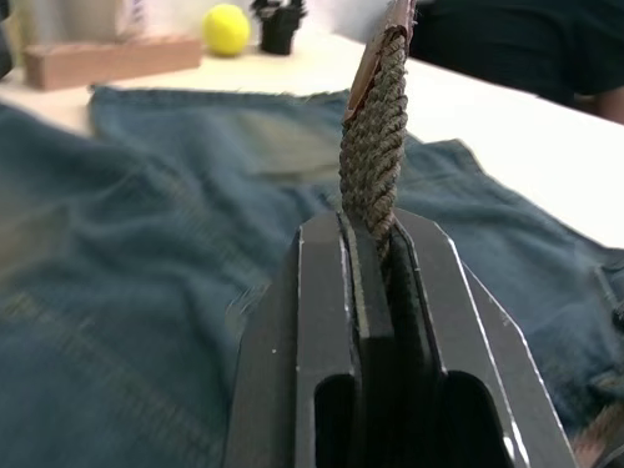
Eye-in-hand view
Farther one, the spot at (x=63, y=220) or the braided belt at (x=375, y=137)?
=> the spot at (x=63, y=220)
How far off is the spot at (x=433, y=367) from whoever took this picture? Round it.
=> 6 cm
Give the depth of the spot at (x=411, y=272) relative to the camera. Round it.
=> 7 cm
Determine whether the spot at (x=260, y=270) or the spot at (x=30, y=318) is closer to the camera.
=> the spot at (x=30, y=318)
Need the closer of the spot at (x=111, y=257) and the spot at (x=237, y=413) to the camera.
=> the spot at (x=237, y=413)
Judging from the image, how far is the braided belt at (x=375, y=137) from the spot at (x=433, y=367)? Round it.
=> 5 cm
